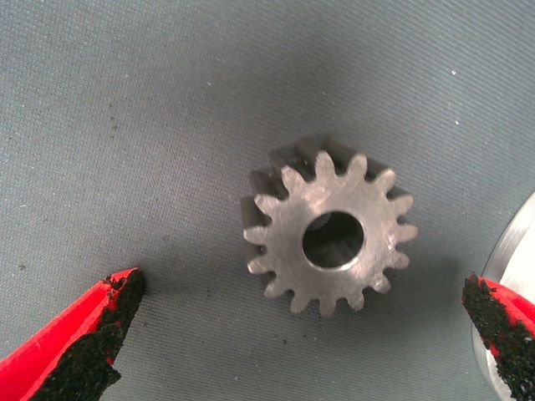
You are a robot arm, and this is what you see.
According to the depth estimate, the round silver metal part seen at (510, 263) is 11.4 centimetres from the camera.
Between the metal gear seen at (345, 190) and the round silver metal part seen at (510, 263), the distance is 8.0 centimetres.
